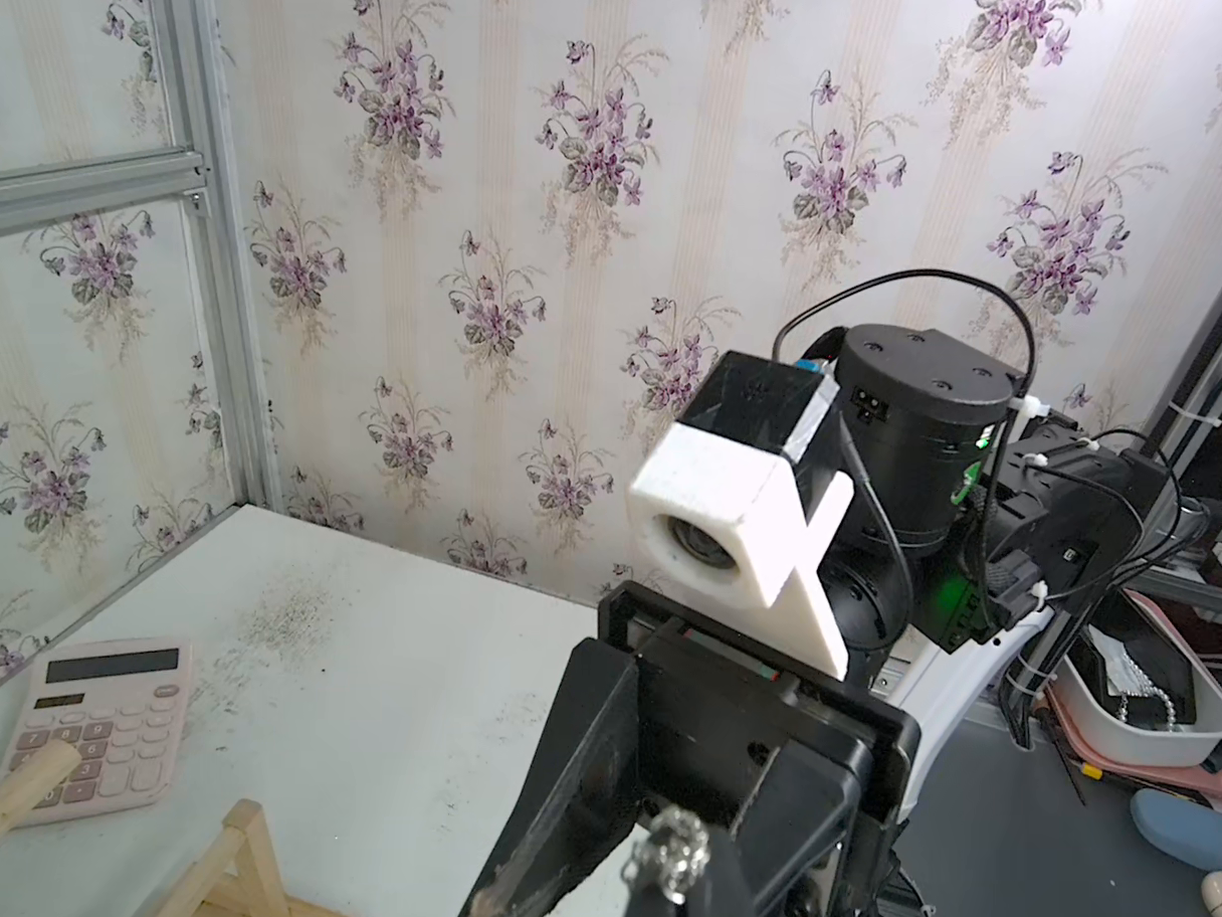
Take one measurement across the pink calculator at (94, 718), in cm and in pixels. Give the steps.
Physical size ~ 15.1 cm
Edges: (88, 643), (103, 812)
Size in pixels = sqrt((103 - 88)**2 + (812 - 643)**2) = 170 px
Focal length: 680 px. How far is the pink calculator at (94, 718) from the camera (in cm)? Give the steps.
Depth = focal length * physical size / size in pixels = 680 * 15.1 / 170 = 60.4 cm
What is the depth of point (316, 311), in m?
0.800
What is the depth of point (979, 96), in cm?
59.2
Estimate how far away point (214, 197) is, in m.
0.729
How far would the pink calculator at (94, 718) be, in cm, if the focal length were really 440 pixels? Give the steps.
Depth = focal length * physical size / size in pixels = 440 * 15.1 / 170 = 39.1 cm
